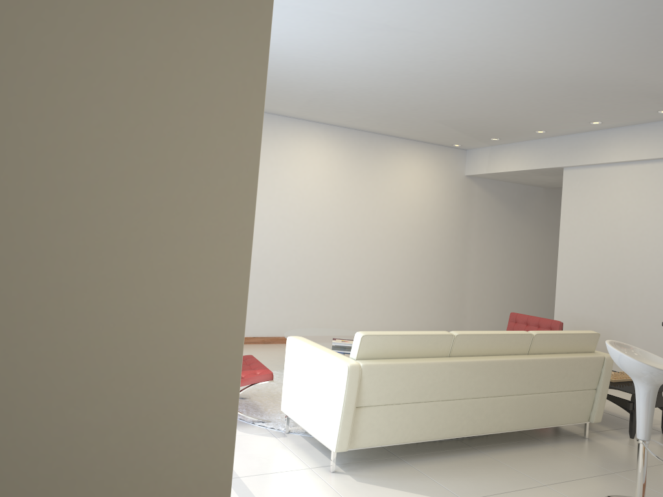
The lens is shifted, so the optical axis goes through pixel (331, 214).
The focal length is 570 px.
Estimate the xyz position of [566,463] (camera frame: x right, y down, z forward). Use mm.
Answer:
(1743, 1846, 4257)

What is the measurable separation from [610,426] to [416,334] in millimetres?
2670

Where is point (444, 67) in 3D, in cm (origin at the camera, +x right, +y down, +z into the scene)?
(105, -137, 534)

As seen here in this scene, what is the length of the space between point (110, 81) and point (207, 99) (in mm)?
262

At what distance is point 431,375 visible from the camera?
3.94m

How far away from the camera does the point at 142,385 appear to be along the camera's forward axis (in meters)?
1.56

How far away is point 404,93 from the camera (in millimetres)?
6363

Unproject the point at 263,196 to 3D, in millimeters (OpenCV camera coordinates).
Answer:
(-935, -253, 7921)

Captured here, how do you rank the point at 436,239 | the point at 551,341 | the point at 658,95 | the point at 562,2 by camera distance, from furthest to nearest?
the point at 436,239 > the point at 658,95 > the point at 551,341 > the point at 562,2

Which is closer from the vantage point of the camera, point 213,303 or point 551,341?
point 213,303

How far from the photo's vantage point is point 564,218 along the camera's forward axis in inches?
309

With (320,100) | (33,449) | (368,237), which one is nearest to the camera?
(33,449)

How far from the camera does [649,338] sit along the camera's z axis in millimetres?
6641

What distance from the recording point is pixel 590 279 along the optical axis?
24.3ft

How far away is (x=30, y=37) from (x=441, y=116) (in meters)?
6.35

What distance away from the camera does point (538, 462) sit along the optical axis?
166 inches

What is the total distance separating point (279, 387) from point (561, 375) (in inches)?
104

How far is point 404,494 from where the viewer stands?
3502mm

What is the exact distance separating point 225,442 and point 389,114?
619cm

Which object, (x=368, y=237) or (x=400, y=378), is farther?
(x=368, y=237)

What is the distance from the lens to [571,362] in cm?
457

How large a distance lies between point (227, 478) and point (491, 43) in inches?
157
